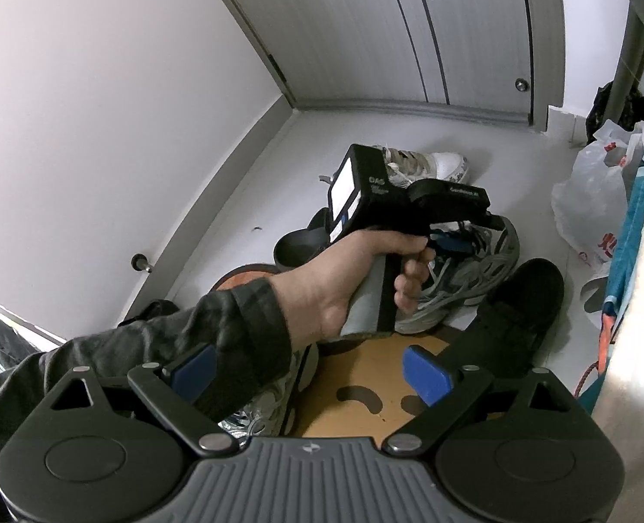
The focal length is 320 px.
Query: From the wooden stool located at (372, 369), how far is pixel (519, 48) (inches)? Format: JSON
Result: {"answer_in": 26.5}
Query: I need to know which of pixel (251, 328) and the wooden stool located at (372, 369) is farther from the camera. Format: JSON
Result: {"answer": "wooden stool located at (372, 369)"}
Query: How long would a straight line from pixel (105, 427) to pixel (264, 29) be (inches)? Format: JSON
Result: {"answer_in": 36.9}
